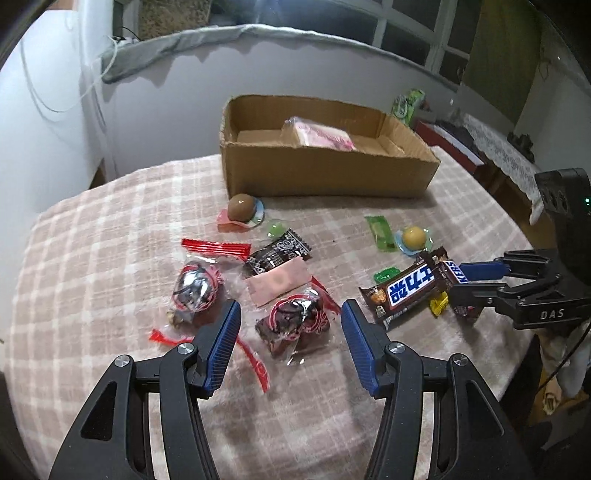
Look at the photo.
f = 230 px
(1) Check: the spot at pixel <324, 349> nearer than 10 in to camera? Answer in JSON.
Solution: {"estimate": true}
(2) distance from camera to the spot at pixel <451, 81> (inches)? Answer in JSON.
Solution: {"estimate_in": 27.8}
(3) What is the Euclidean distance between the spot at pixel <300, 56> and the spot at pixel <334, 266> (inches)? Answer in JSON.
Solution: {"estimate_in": 26.6}
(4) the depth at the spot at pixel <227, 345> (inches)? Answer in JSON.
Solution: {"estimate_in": 3.6}
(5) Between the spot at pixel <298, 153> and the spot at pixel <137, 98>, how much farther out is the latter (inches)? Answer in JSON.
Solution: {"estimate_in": 9.3}
